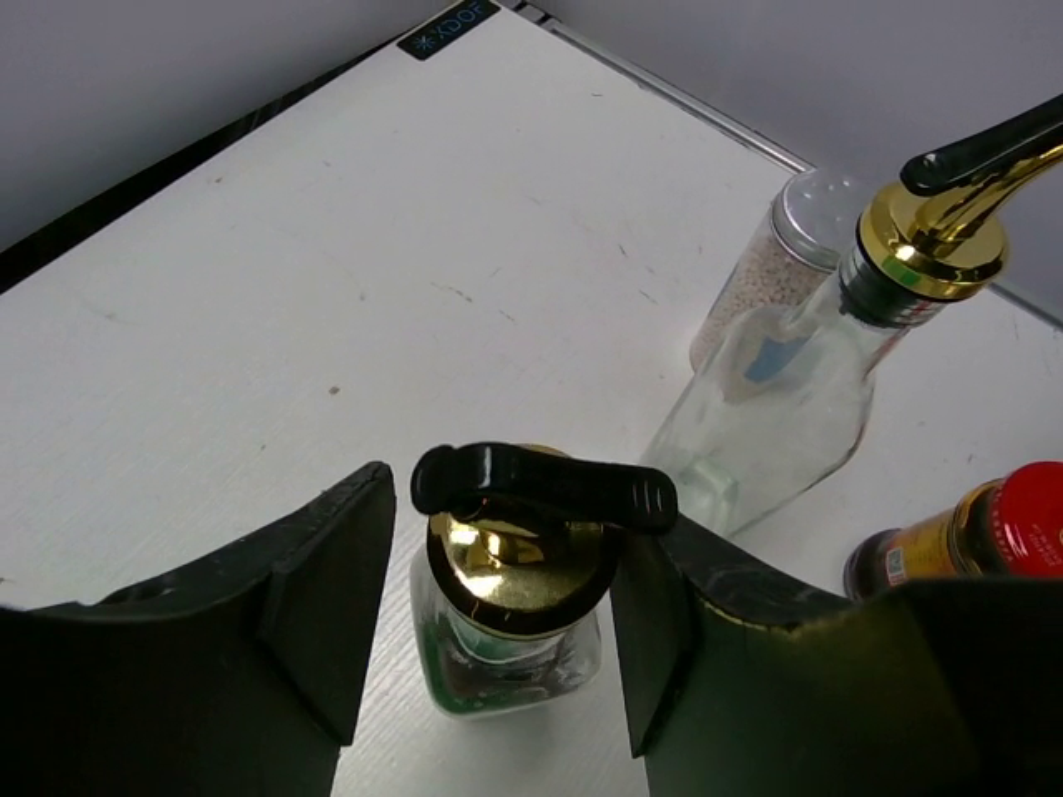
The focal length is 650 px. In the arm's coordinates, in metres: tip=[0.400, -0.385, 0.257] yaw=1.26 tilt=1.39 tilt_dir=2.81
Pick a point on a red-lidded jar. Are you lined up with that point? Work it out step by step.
Red-lidded jar: at (1005, 527)
Where the gripper would land if it went straight down: (473, 645)
Gap right in the image ~ 0.219 m
Gap up in the image ~ 0.029 m
Image right, in the arm's axes = (cos(yaw), sin(yaw)) = (cos(1.26), sin(1.26)) = (0.306, 0.952)
Image up, in the arm's axes = (-sin(yaw), cos(yaw)) = (-0.952, 0.306)
Move = gap right * image right + gap up * image up = 0.219 * (0.306, 0.952) + 0.029 * (-0.952, 0.306) = (0.039, 0.217) m
Target = tip + move = (0.400, -0.385) + (0.039, 0.217) = (0.439, -0.168) m
Distance to move = sqrt(0.039**2 + 0.217**2) = 0.220 m
Lined up (within 0.02 m)? 0.220 >= 0.02, so no
